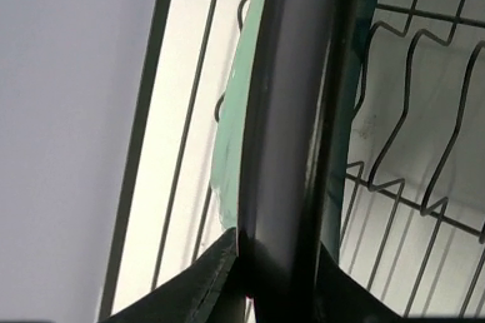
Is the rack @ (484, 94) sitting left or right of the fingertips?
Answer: Right
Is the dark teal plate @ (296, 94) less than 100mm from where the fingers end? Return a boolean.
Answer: True
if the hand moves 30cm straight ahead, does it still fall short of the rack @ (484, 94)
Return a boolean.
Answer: False
